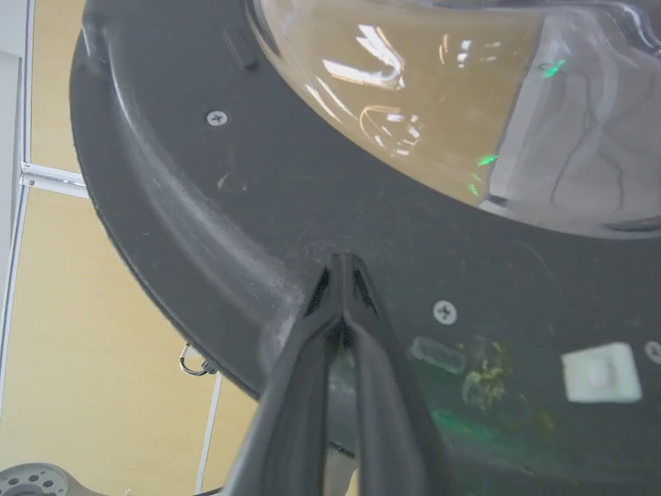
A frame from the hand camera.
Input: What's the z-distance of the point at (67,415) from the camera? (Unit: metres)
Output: I'd estimate 0.841 m.
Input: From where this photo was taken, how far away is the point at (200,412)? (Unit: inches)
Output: Depth: 34.5 in.
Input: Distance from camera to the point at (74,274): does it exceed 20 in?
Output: yep
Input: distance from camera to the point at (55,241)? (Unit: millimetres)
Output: About 803 mm from the camera.
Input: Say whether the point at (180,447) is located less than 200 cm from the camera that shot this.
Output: yep
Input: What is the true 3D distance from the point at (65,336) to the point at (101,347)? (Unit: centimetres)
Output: They're about 9.0 cm apart.
